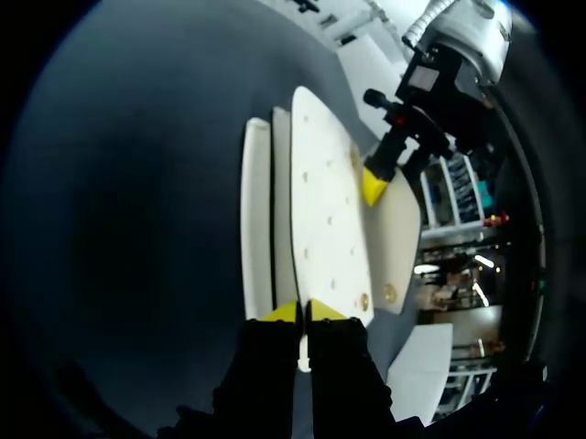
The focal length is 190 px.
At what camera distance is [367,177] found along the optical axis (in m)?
0.197

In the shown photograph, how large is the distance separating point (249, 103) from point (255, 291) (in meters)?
0.173

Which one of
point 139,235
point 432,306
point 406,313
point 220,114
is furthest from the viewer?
point 432,306

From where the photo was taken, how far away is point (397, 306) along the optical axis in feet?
0.580

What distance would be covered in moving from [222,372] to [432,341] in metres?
0.556

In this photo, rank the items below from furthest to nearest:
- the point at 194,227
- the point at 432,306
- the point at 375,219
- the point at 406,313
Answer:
the point at 432,306, the point at 406,313, the point at 375,219, the point at 194,227

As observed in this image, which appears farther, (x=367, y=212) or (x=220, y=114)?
(x=367, y=212)

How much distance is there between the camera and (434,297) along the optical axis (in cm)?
322.5

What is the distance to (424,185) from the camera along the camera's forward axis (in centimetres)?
219.3

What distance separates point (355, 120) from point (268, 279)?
0.392 metres

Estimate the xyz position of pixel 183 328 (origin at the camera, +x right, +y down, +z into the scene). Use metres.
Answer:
(-0.074, 0.064, 0.092)

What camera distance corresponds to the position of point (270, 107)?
18.2 cm

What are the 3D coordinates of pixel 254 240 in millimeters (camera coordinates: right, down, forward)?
(-35, 10, 139)

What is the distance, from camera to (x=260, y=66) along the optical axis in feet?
0.591

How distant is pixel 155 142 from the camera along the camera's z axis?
9.4 cm

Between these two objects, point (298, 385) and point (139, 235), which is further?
point (298, 385)

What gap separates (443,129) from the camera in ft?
0.407

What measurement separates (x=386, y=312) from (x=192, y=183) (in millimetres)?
379

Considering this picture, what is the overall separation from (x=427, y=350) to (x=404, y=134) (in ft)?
1.662

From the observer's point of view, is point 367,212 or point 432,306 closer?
point 367,212

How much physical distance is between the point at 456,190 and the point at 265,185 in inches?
102.48

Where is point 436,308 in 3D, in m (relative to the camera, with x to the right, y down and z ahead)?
(2.822, 1.727, 3.131)

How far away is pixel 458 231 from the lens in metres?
1.734
